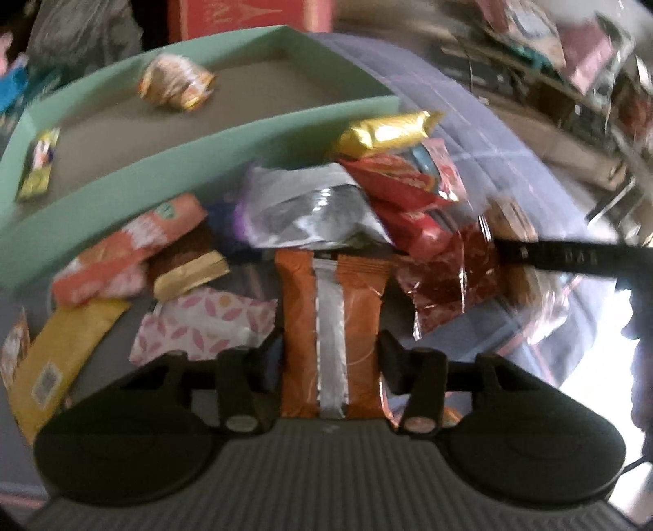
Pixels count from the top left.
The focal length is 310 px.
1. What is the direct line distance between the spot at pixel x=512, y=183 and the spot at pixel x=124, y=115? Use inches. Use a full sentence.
The spot at pixel x=512, y=183 and the spot at pixel x=124, y=115 are 17.9 inches apart.
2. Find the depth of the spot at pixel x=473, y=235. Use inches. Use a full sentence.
The spot at pixel x=473, y=235 is at a depth of 7.8 inches.
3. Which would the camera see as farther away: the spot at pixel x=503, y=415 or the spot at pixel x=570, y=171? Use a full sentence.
Out of the spot at pixel x=503, y=415 and the spot at pixel x=570, y=171, the one further from the camera is the spot at pixel x=570, y=171.
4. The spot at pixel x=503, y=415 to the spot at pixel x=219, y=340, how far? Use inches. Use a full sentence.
As the crow flies, the spot at pixel x=503, y=415 to the spot at pixel x=219, y=340 is 5.9 inches.
